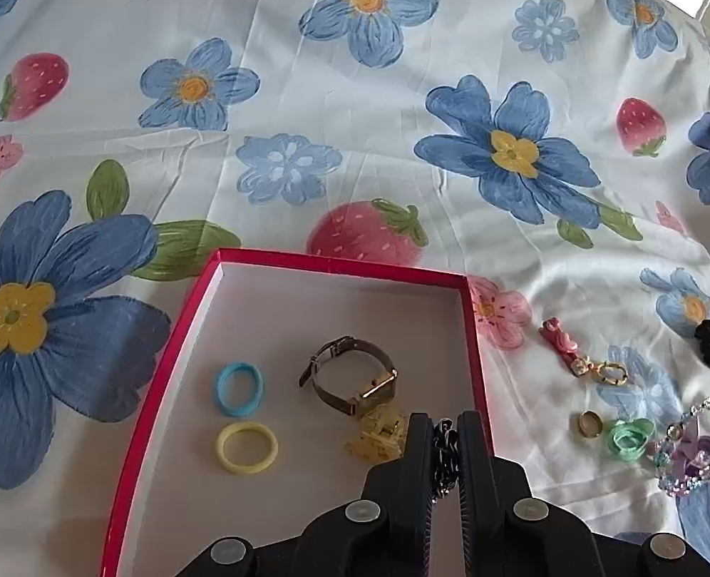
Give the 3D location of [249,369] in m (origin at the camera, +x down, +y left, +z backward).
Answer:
(0.056, 0.076, -0.302)

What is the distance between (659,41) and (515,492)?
813 millimetres

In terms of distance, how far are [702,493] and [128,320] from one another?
47.5 cm

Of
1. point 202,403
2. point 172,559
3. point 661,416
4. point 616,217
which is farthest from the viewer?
point 616,217

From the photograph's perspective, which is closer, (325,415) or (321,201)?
(325,415)

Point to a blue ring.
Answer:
(239,389)

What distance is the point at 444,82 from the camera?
53.7cm

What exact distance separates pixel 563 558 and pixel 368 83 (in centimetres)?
55.2

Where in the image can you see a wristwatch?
(356, 386)

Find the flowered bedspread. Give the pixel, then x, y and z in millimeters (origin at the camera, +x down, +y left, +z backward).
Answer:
(224, 40), at (-296, 171, -456)

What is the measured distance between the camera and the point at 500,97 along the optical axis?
22.15 inches

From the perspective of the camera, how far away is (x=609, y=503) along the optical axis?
240 mm

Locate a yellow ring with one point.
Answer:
(249, 446)

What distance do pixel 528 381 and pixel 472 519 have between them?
0.895 ft

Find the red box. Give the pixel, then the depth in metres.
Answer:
(150, 418), 0.246 metres

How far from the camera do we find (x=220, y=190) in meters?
0.429

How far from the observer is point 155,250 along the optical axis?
0.358 meters

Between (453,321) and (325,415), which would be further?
(453,321)

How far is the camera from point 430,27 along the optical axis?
0.497 meters

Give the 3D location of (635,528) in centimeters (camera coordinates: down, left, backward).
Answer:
(16.5, -18.4, -22.1)

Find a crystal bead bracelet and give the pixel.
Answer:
(695, 446)

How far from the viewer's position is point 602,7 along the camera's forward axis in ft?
1.664

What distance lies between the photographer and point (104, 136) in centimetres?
41.6
